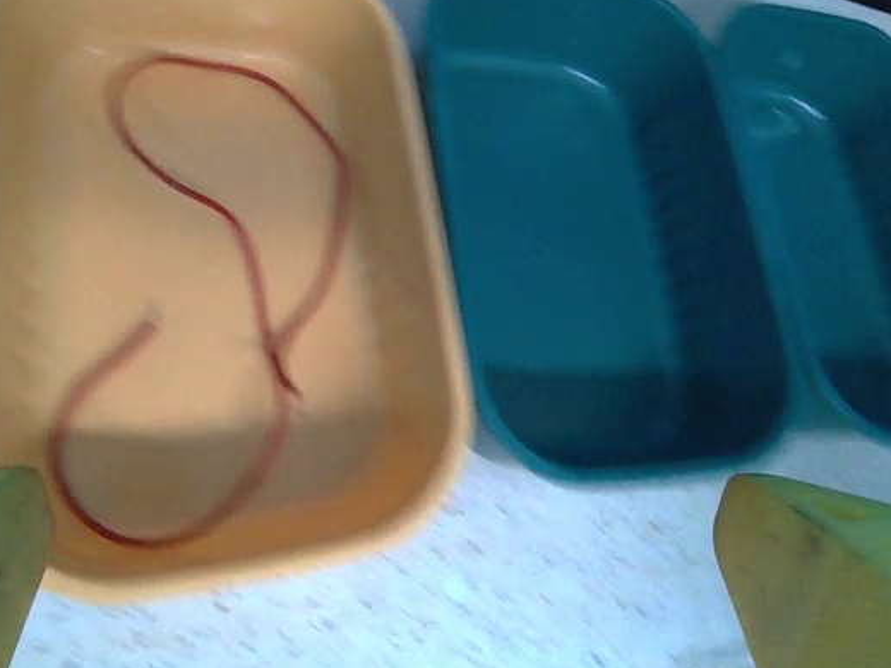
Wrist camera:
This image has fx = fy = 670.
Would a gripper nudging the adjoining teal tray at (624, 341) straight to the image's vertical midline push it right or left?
left
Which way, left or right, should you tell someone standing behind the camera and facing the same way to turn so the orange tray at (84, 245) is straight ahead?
left
